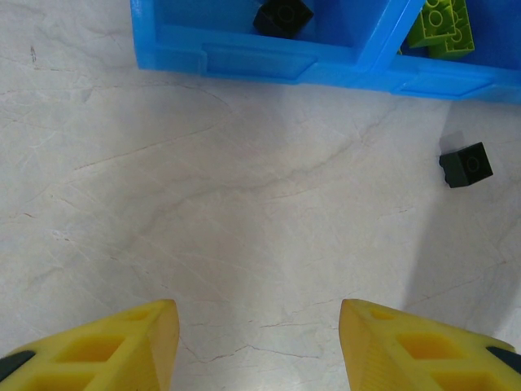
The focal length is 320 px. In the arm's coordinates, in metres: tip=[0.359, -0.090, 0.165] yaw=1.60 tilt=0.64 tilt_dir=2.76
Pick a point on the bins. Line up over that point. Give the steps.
Bins: pixel (269, 65)
Going straight down, the gripper lands at: (199, 270)
Gap right in the image ≈ 0.039 m
Gap up in the image ≈ 0.138 m
Image right, in the arm's axes = (cos(yaw), sin(yaw)) = (cos(1.60), sin(1.60)) = (-0.029, 1.000)
Image up, in the arm's axes = (-sin(yaw), cos(yaw)) = (-1.000, -0.029)
Move = gap right * image right + gap up * image up = 0.039 * (-0.029, 1.000) + 0.138 * (-1.000, -0.029) = (-0.139, 0.035) m
Goal = tip + move = (0.359, -0.090) + (-0.139, 0.035) = (0.220, -0.055) m
Length of the move = sqrt((-0.139)^2 + 0.035^2) = 0.143 m
Lined up before moving (within 0.02 m)? 0.143 >= 0.02, so no
